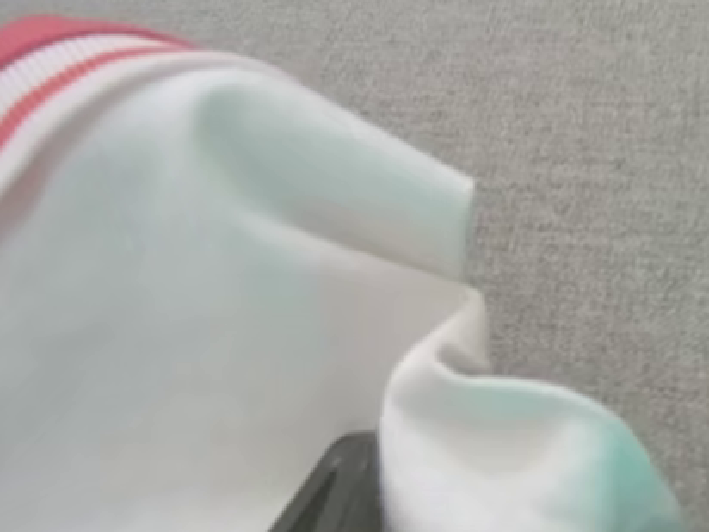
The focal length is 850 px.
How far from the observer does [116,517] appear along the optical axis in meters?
0.10

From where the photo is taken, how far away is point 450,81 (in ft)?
0.57

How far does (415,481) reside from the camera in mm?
94

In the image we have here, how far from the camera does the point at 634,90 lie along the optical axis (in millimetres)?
156

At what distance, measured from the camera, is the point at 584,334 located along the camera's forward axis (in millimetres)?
116

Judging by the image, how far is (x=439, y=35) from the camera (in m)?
0.19

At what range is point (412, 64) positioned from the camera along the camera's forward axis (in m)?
0.18

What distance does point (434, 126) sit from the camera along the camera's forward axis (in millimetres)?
162

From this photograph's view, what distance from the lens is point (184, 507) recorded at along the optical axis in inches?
4.20
